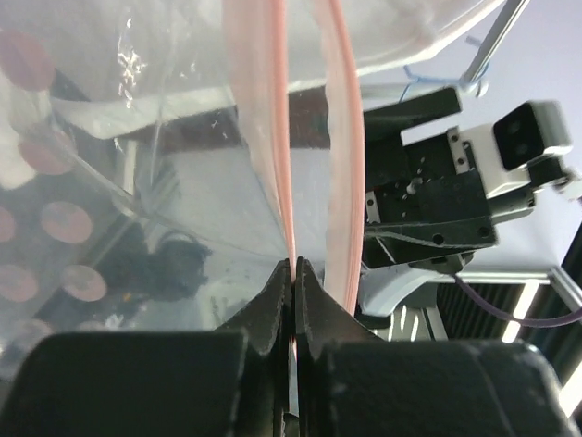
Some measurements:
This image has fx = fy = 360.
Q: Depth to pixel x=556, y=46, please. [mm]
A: 633 millimetres
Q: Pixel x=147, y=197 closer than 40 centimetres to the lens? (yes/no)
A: yes
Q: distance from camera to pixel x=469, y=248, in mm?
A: 268 millimetres
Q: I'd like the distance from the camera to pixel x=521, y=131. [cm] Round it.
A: 26 centimetres
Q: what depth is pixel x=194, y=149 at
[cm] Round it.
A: 19 centimetres
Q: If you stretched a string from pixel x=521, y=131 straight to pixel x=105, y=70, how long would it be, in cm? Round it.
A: 27 centimetres
